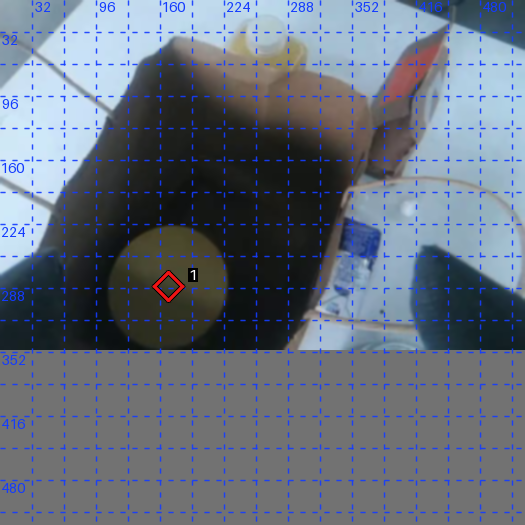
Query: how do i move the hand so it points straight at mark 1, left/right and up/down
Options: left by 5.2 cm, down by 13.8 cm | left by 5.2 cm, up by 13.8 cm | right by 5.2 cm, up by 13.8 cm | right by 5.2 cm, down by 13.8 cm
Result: left by 5.2 cm, down by 13.8 cm
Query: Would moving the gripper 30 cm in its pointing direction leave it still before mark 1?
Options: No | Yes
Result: No
